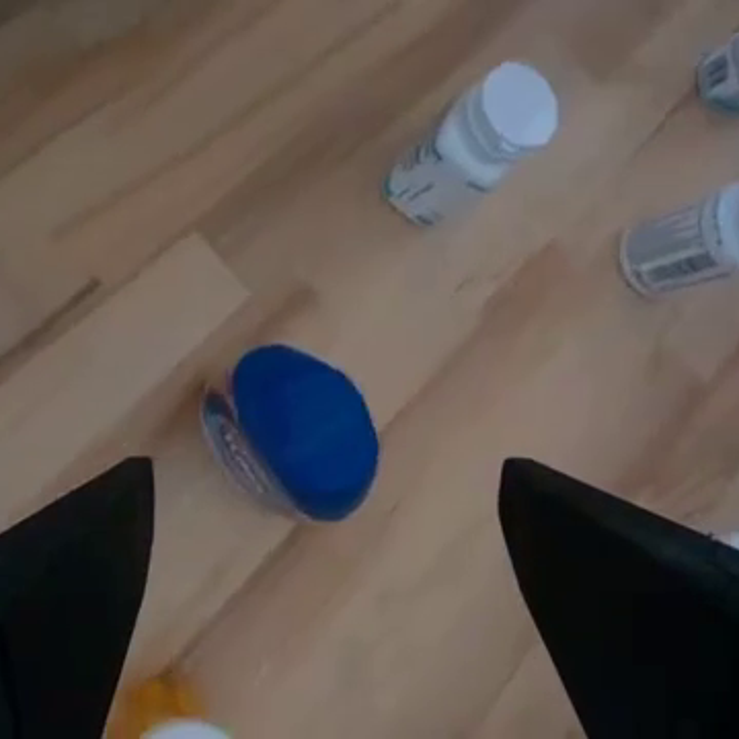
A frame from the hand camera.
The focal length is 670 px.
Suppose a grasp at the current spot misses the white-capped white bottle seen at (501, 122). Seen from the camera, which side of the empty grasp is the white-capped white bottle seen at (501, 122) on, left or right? right
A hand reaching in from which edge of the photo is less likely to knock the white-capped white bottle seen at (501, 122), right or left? left
